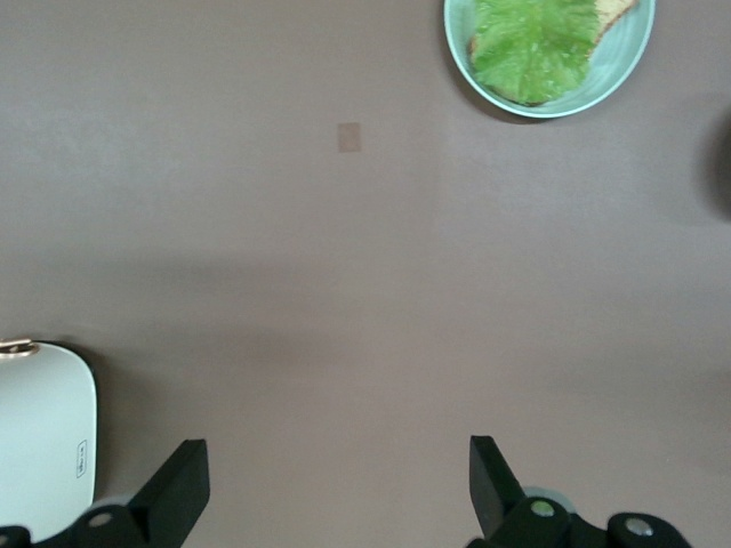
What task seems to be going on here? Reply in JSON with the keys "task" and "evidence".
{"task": "preparing a sandwich", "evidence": "a lettuce leaf lies on a slice of bread"}

Please tell me the depth of the rounded white appliance @ (45, 440) as seen from the camera. I need it in cm. Tell me briefly.
About 42.3 cm.

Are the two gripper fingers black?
Yes, both are black.

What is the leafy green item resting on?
A slice of bread

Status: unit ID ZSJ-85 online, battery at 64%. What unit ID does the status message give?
The unit ID is ZSJ-85.

